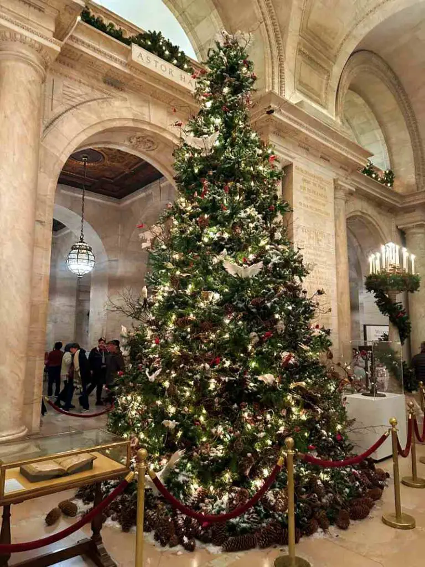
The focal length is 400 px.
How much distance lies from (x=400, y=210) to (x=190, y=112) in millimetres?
9277

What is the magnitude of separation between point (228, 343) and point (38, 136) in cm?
377

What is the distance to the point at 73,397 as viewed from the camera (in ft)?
31.9

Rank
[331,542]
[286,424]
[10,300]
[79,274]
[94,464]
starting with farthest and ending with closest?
1. [79,274]
2. [10,300]
3. [286,424]
4. [331,542]
5. [94,464]

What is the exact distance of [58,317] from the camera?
14867mm

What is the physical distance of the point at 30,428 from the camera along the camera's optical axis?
5.32 metres

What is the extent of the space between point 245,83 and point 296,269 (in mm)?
2549

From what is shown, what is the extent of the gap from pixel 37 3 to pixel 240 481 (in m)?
6.13

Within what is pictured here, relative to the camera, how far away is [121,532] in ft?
10.9

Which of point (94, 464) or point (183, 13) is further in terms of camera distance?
point (183, 13)

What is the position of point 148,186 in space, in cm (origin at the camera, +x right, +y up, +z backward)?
(-183, 276, -1157)

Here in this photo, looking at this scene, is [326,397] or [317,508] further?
[326,397]

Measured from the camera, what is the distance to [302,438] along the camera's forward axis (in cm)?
384

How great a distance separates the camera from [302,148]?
29.1ft

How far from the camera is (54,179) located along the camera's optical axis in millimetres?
5996

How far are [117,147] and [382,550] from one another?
7.07 meters

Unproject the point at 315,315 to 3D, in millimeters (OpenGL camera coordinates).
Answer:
(1183, -367, -4664)

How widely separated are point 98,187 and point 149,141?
4904mm

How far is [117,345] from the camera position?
8.73 metres

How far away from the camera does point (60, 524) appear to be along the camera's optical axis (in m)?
3.43

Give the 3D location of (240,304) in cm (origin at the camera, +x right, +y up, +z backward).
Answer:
(28, -21, -406)

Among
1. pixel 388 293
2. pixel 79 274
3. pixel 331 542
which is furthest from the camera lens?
pixel 79 274

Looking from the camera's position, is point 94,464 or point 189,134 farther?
point 189,134
